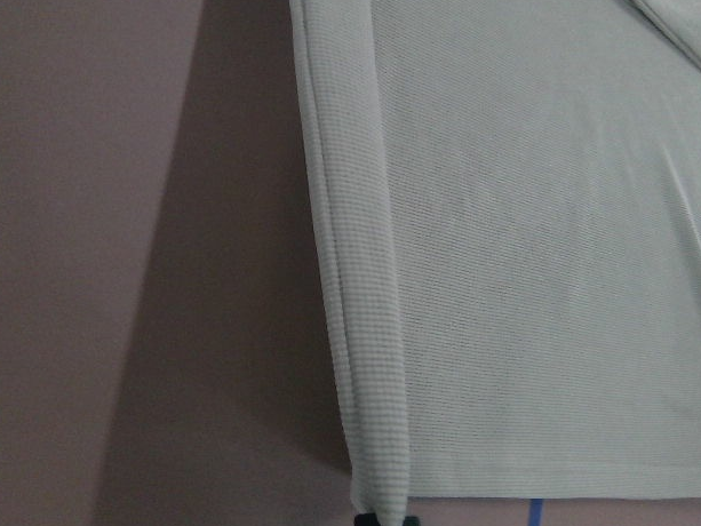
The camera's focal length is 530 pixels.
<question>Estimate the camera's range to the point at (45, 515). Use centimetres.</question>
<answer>18.2 cm</answer>
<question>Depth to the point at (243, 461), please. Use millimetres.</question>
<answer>216 mm</answer>
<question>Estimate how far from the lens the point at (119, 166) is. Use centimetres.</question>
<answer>20.9 cm</answer>
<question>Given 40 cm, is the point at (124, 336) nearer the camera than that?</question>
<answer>yep</answer>
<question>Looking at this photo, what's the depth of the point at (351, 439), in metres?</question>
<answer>0.157 m</answer>
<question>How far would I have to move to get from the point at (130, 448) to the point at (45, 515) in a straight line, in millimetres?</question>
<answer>33 mm</answer>
